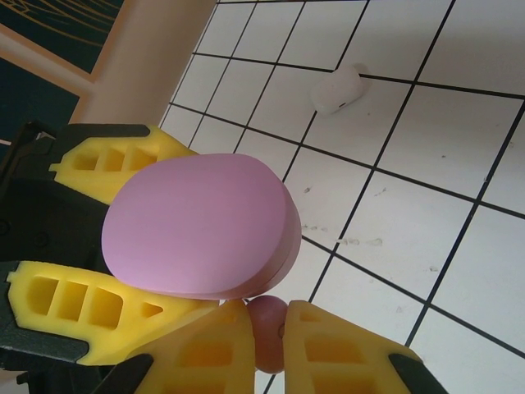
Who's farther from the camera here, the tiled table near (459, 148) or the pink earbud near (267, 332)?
The tiled table.
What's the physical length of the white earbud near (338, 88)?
2.3 in.
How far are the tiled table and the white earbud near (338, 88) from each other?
5.7 in.
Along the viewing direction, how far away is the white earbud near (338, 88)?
14.6 in.
